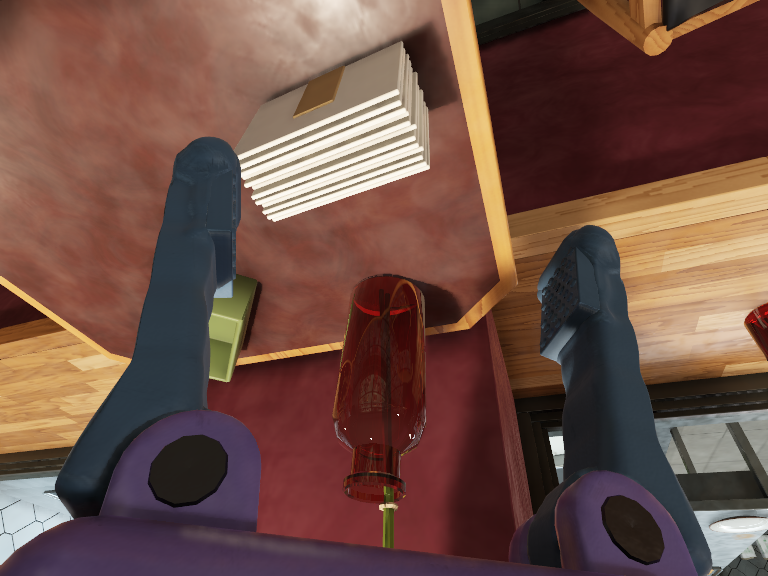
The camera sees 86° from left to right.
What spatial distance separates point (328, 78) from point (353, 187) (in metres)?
0.085

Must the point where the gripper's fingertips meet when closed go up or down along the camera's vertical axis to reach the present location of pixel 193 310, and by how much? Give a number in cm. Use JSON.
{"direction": "down", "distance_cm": 2.6}

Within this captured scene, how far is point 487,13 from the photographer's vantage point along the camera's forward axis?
1.218m

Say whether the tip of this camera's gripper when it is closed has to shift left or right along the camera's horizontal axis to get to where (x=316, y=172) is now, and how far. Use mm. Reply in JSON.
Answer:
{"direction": "left", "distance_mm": 49}

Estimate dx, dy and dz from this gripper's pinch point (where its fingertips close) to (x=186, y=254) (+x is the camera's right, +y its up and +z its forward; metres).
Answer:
(-0.047, -0.015, -0.048)

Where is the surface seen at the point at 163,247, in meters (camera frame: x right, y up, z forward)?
(-0.046, 0.008, 0.086)

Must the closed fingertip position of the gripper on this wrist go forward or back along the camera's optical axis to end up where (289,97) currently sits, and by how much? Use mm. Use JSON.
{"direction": "forward", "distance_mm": 168}

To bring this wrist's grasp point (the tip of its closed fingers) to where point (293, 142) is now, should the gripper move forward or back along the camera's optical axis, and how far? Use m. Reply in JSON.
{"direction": "forward", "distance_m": 0.116}

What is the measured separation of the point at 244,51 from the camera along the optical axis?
29.3cm

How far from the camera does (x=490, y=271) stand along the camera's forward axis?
1.431 ft

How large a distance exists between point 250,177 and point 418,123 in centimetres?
11.5

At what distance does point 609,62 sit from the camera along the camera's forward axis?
34.92 inches

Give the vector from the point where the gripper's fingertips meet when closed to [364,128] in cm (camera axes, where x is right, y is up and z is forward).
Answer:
(-1.8, 7.0, 10.5)

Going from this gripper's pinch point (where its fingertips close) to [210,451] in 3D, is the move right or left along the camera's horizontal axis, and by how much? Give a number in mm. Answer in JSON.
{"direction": "left", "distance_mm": 30}

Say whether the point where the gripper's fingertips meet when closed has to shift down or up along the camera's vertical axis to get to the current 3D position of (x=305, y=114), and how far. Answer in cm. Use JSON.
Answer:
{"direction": "up", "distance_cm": 8.8}

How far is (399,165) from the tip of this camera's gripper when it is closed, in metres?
0.133

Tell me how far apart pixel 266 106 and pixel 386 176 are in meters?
0.123

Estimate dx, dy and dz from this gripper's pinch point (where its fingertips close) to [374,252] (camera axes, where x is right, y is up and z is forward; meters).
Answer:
(-0.016, 0.015, 0.292)

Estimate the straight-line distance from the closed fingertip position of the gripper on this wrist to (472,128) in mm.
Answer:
226

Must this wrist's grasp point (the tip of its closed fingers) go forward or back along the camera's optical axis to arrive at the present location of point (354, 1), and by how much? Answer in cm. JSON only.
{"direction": "forward", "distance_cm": 13.3}
